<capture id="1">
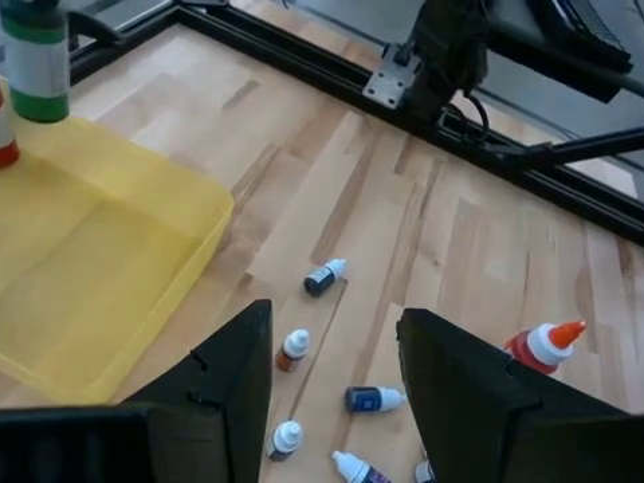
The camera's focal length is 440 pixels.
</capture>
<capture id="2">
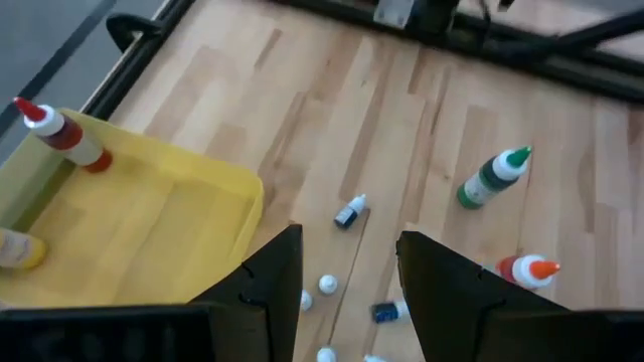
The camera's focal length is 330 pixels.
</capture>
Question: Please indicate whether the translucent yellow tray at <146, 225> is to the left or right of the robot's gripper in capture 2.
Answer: left

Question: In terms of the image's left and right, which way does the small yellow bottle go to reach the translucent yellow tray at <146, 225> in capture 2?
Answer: right

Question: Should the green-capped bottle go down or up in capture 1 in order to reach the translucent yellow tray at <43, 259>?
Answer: down

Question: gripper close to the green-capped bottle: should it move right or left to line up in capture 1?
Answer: left

